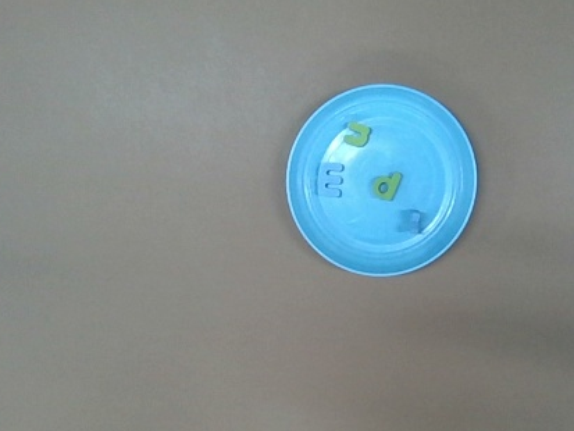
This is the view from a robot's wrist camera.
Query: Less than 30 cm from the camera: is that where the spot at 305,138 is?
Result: nope
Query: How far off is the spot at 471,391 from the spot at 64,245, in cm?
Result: 50.7
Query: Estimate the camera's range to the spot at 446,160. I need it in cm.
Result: 56.7
